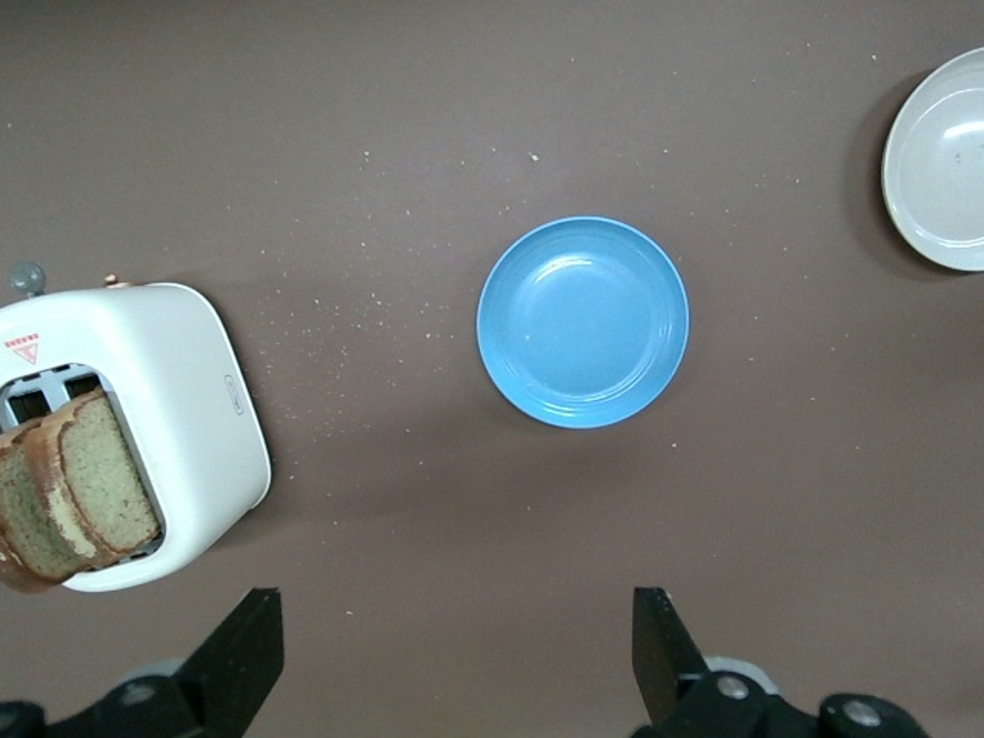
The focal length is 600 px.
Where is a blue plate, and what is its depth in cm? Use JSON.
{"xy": [581, 306], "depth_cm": 56.7}
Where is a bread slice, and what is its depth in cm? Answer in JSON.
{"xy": [80, 462], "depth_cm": 37.4}
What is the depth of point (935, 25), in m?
0.540
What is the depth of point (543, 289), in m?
0.563
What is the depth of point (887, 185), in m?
0.545
